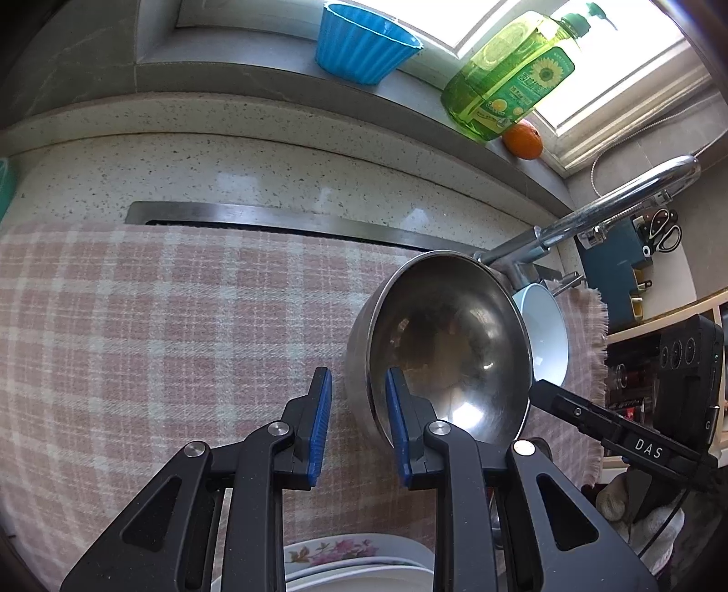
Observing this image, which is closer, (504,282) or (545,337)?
(545,337)

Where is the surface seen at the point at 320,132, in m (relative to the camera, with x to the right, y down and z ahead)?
(-0.042, -0.182, 0.259)

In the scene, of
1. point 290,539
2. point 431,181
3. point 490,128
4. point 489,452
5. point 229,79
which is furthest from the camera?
point 431,181

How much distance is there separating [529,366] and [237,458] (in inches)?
7.81

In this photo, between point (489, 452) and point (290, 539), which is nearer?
point (489, 452)

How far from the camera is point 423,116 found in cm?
26.1

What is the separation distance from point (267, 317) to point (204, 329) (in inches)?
1.74

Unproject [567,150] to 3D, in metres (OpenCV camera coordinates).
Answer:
(0.487, -0.354, 0.445)

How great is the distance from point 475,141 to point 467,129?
0.019 m

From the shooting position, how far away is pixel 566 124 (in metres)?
0.397

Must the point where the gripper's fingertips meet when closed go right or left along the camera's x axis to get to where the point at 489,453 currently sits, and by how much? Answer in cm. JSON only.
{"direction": "right", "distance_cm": 3.9}

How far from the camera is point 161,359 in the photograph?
0.458ft

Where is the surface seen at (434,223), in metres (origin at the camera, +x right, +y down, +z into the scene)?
(0.095, -0.099, 0.332)

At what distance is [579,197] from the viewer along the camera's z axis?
460 millimetres

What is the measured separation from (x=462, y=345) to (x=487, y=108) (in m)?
0.285

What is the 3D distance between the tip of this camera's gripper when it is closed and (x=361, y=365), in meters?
0.011

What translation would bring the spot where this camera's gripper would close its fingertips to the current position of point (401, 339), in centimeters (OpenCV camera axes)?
(2.6, -1.2, 3.5)

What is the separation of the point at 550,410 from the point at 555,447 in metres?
0.267

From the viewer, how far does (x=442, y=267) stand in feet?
0.562

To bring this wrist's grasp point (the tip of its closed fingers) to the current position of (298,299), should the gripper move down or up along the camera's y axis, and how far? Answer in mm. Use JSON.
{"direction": "up", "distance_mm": 37}

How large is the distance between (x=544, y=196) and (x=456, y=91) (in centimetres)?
26.4

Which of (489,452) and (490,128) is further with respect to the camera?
(490,128)

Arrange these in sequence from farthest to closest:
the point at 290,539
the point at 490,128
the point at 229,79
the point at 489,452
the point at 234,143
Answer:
1. the point at 490,128
2. the point at 234,143
3. the point at 229,79
4. the point at 290,539
5. the point at 489,452

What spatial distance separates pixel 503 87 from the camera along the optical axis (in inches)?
8.51

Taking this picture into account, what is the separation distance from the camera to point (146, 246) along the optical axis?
0.153 metres

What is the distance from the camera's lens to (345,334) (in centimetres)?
20.1

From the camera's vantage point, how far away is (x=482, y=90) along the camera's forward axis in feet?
0.772
